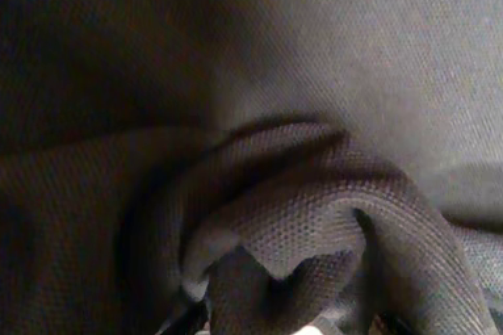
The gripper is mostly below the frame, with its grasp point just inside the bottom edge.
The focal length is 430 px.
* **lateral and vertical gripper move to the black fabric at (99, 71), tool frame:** Left: 3.7 centimeters / up: 5.5 centimeters
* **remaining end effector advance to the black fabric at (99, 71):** 1.2 centimeters
